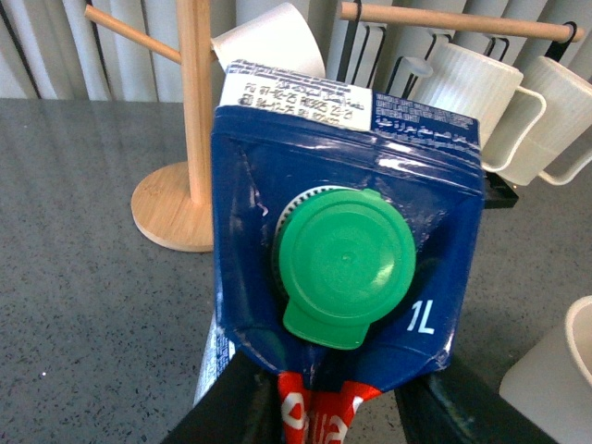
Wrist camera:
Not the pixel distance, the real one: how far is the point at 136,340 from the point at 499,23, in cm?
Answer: 40 centimeters
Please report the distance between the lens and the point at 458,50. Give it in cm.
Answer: 30 centimeters
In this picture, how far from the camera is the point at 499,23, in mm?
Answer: 329 millimeters
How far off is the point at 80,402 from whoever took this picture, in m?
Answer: 0.22 meters
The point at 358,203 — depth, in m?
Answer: 0.07 meters
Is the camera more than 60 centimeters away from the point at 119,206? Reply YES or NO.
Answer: NO
